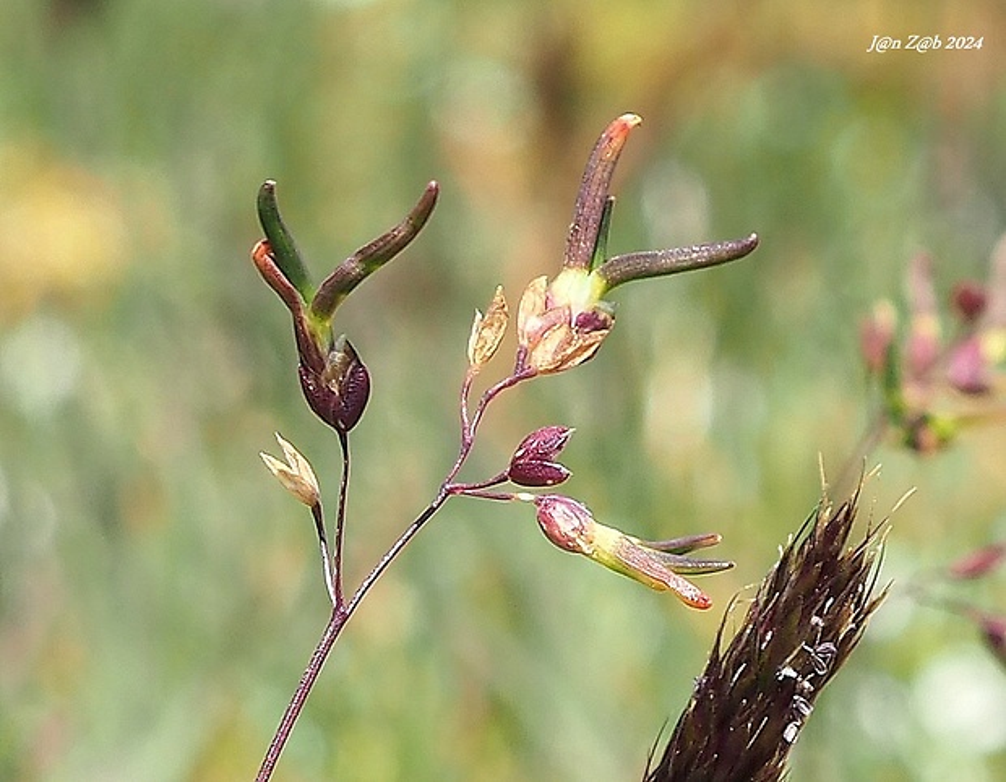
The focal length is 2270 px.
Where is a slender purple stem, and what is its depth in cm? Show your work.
Location: (388, 555)
Edges: (255, 779), (521, 370)
Span in the image = √((521 - 255)² + (779 - 370)²) = 488 px
Real span ≈ 2.2 cm
Depth = focal length × real span / span in the image = 2270 × 2.2 / 488 = 10.2 cm
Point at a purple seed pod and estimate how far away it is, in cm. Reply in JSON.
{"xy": [338, 386], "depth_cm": 11.1}
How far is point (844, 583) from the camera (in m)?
0.11
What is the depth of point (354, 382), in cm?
11.1
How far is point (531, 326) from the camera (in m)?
0.11
